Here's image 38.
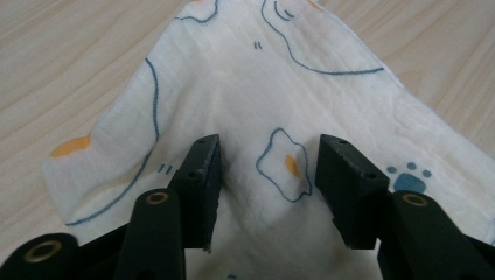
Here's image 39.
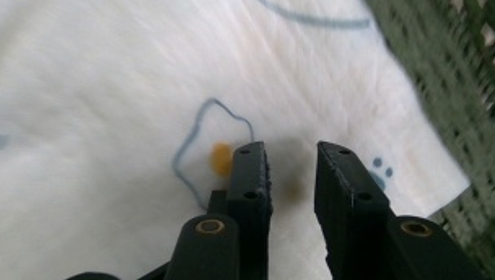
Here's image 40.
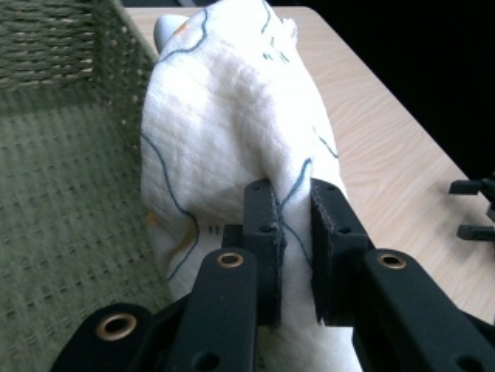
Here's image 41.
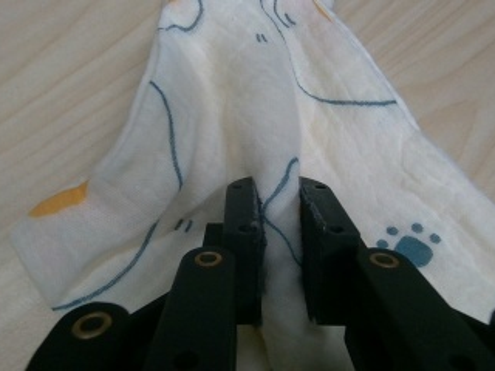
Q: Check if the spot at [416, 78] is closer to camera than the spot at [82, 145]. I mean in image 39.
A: nope
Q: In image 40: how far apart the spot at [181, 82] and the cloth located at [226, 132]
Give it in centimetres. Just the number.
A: 2.5
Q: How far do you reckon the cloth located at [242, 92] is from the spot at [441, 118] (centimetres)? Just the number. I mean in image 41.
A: 8.4
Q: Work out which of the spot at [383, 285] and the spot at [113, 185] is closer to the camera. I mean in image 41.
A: spot at [383, 285]
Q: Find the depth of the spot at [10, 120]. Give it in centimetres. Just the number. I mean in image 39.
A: 9.9
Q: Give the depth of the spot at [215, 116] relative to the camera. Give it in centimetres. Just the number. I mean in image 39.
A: 10.9
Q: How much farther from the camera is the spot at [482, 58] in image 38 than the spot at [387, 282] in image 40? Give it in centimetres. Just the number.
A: 6.9
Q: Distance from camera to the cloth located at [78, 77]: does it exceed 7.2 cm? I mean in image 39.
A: yep
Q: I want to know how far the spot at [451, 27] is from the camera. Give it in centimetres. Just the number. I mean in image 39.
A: 13.5
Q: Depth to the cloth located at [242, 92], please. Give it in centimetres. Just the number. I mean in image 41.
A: 10.6
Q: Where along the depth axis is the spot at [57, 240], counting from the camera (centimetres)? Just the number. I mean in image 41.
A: 9.0
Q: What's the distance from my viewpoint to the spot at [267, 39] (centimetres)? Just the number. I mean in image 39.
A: 11.0
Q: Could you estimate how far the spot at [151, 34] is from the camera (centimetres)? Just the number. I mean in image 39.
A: 10.3
